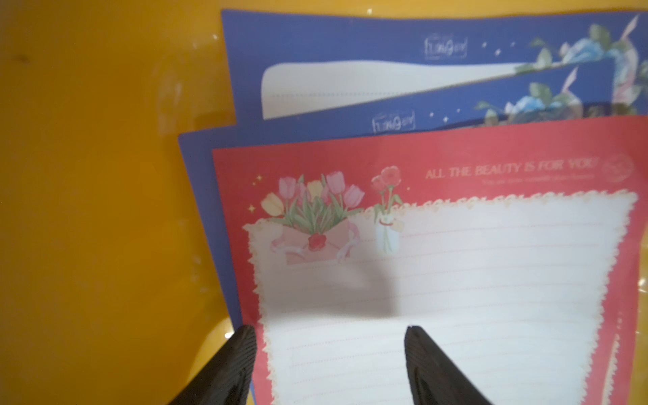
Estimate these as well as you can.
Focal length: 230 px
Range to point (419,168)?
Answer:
90 mm
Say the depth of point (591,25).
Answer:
82 mm
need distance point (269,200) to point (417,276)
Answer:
71 mm
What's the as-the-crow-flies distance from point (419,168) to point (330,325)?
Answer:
75 mm
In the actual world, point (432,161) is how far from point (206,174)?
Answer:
86 mm
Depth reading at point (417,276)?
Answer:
101 mm
